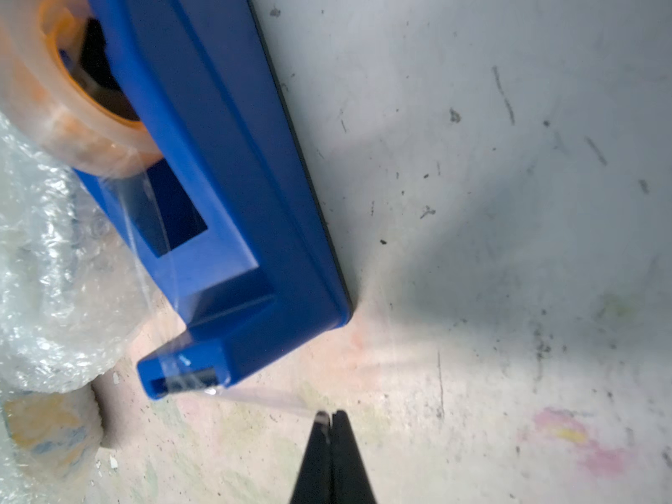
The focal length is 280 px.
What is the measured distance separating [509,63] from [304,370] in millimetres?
147

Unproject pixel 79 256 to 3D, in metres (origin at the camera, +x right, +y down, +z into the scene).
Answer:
(-0.115, 0.002, 0.120)

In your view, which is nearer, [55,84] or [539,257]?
[55,84]

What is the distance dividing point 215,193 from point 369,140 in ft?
0.217

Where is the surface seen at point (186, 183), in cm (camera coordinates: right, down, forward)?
(-4.6, -1.9, 8.4)

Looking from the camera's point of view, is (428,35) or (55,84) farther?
(428,35)

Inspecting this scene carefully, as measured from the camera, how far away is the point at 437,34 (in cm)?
10.4

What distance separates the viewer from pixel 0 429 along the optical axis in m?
0.175

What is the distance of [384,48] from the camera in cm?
11.2

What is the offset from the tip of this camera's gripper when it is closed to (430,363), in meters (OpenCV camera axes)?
(0.044, -0.009, 0.026)

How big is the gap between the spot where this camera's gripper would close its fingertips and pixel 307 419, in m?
0.067

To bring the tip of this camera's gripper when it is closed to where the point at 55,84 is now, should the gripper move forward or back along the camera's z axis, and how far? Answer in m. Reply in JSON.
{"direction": "back", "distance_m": 0.025}

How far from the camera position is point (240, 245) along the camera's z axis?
0.292 feet

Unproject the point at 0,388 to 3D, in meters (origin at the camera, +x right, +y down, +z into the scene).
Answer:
(-0.221, 0.083, 0.172)

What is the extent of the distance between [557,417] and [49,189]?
0.211m

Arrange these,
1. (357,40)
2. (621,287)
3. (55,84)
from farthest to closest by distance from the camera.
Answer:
1. (357,40)
2. (621,287)
3. (55,84)

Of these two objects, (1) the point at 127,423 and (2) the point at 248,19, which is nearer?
(2) the point at 248,19

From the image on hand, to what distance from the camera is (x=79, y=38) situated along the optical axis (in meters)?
0.074

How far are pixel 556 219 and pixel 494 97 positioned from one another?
43 mm

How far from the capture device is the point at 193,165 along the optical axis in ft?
0.268

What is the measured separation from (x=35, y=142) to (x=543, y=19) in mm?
154

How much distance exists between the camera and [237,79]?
0.101m

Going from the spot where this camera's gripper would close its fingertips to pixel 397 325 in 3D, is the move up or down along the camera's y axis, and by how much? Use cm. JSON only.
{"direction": "up", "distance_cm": 2.3}

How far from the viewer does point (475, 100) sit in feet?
0.334

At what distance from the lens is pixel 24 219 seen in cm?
11.7

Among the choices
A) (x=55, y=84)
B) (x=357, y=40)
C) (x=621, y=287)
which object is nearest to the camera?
(x=55, y=84)

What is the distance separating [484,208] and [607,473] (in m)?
0.094
